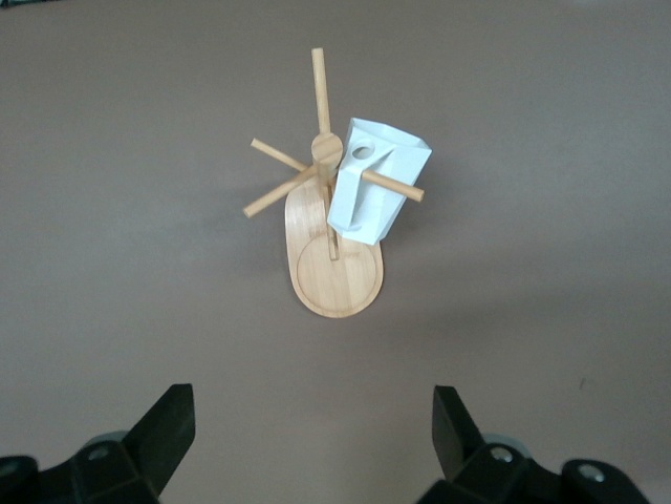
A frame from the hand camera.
[request] Could you estimate how far the cup @ (x=373, y=198) is from the camera (millimeters)? Reply in plain English.
[reply] Estimated at 378 millimeters.
[request] need distance point (x=230, y=121) to the rack @ (x=336, y=281)
Answer in millimeters. Reply in plain English.
[reply] Somewhere around 286 millimeters.
[request] depth of the rack @ (x=336, y=281)
Answer in millimeters. Reply in plain English.
[reply] That's 607 millimeters.
